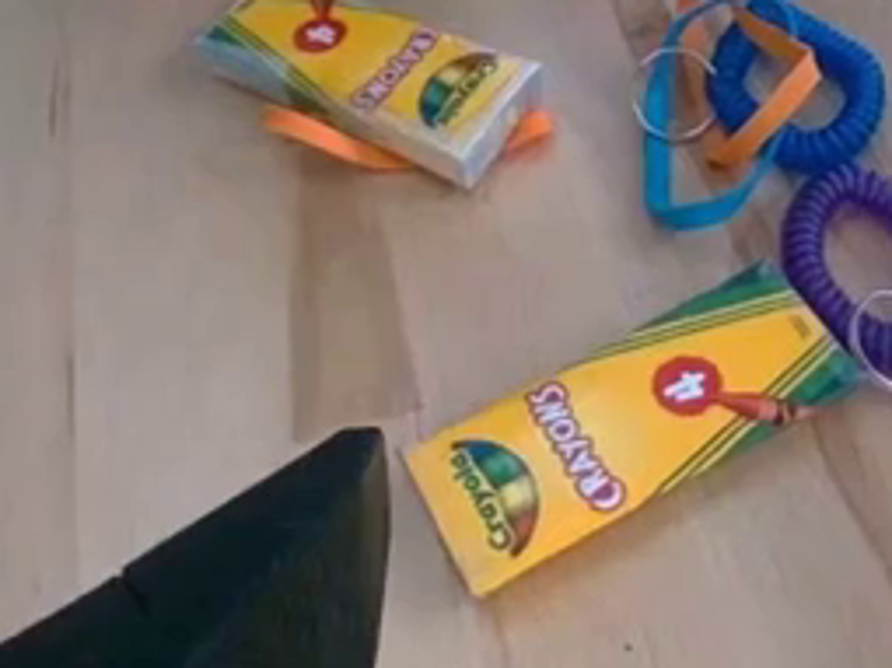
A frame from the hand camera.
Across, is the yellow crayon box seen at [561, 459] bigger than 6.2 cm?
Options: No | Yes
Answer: No
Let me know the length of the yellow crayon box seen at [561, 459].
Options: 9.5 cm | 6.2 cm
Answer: 9.5 cm
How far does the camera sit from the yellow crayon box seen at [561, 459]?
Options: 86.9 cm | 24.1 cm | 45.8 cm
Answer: 24.1 cm
